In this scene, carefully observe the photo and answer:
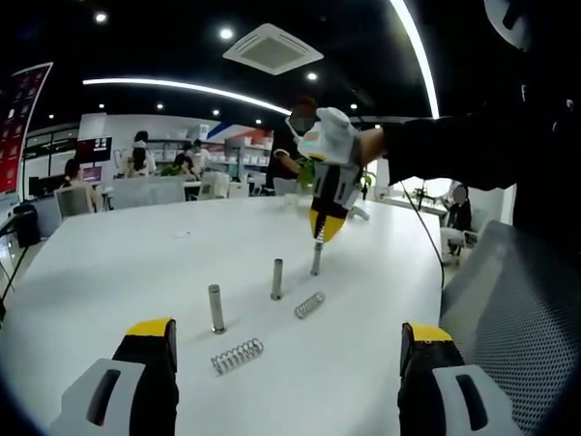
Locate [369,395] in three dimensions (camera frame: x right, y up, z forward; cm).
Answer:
(6.9, -15.3, 11.8)

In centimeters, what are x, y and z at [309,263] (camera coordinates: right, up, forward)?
(3.9, -9.1, 40.5)

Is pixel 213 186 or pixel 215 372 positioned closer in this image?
pixel 215 372

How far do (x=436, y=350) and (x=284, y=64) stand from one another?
2.695 m

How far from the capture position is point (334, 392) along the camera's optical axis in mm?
125

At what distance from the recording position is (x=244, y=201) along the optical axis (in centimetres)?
123.1

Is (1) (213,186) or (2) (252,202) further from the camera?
(1) (213,186)

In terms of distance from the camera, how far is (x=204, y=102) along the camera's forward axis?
390.1cm

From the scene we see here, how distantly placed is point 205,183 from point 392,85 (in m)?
3.515

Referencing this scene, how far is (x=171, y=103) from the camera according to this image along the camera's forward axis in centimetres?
348.4

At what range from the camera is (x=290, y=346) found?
184 millimetres

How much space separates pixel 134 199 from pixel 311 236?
0.988 metres

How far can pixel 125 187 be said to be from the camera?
0.850m

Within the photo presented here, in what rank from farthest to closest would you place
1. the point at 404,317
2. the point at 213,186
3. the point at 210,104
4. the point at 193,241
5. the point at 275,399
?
the point at 210,104 > the point at 213,186 > the point at 193,241 > the point at 404,317 > the point at 275,399

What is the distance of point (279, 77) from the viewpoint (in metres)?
3.159

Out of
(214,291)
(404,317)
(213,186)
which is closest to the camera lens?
(214,291)

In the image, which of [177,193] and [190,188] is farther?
[190,188]

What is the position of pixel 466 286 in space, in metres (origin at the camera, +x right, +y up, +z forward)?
(0.298, -0.111, 0.237)

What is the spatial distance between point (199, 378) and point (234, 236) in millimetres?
429

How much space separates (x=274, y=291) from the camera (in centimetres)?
26.8

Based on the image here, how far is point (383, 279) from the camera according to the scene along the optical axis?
13.60 inches

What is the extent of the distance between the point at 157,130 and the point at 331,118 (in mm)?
4751

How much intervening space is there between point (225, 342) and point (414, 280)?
35.7cm
